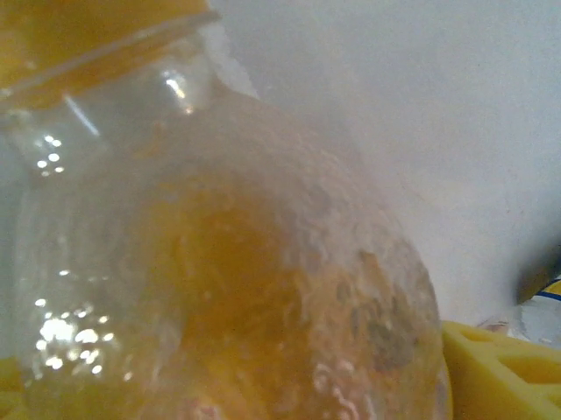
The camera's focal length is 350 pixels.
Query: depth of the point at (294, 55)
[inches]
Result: 3.1 inches
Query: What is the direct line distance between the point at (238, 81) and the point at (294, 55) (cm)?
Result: 1.4 centimetres
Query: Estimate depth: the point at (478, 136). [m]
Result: 0.109 metres
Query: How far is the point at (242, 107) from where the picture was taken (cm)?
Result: 7.8 centimetres
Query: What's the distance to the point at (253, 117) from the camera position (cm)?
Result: 7.9 centimetres
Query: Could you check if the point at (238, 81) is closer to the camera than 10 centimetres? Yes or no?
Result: Yes
